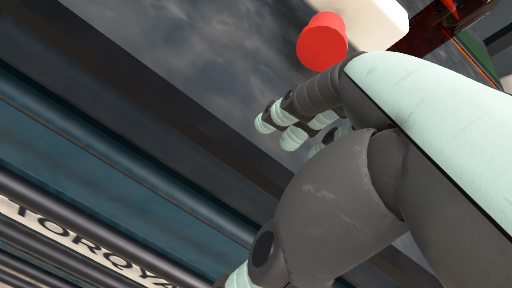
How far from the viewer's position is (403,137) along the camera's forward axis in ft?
0.23

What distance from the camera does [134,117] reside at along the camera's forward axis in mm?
233

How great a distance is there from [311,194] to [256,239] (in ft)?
0.12

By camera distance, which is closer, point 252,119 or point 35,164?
point 252,119

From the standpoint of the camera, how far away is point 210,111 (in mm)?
256

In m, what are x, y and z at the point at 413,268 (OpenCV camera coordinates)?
(0.145, 0.115, 0.296)

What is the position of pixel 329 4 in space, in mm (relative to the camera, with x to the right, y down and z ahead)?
(82, -156, 358)

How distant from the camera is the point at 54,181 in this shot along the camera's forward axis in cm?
34.6

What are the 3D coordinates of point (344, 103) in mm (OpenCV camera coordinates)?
(29, -13, 106)

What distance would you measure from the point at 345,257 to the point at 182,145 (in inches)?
7.13

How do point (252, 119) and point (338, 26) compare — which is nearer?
point (252, 119)

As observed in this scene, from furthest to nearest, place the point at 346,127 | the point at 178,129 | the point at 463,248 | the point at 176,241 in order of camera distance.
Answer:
the point at 176,241 → the point at 178,129 → the point at 346,127 → the point at 463,248

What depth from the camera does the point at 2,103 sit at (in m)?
0.27

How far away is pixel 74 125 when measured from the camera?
280mm

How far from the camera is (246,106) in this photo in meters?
0.28

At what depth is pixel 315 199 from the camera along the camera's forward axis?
0.08 meters

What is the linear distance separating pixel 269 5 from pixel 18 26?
0.27 m

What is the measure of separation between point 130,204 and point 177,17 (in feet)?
0.63

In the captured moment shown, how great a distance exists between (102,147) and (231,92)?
0.411 feet

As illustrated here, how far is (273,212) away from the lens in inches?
10.70

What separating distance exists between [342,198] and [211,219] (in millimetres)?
260

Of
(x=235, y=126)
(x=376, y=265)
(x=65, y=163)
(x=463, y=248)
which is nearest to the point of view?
(x=463, y=248)

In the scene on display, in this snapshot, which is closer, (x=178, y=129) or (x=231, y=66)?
(x=178, y=129)
